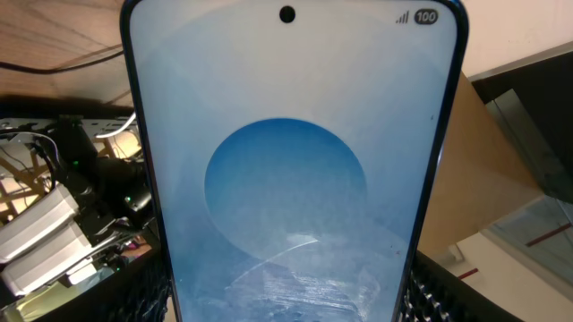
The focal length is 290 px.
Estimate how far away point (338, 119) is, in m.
0.069
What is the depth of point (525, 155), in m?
0.830
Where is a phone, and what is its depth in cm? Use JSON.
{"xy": [293, 90], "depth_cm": 6.7}
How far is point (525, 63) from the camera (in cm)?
62.3
